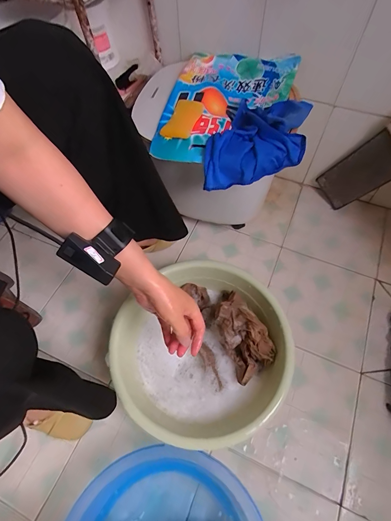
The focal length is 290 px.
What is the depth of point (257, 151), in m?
0.52
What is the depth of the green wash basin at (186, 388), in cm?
59.9
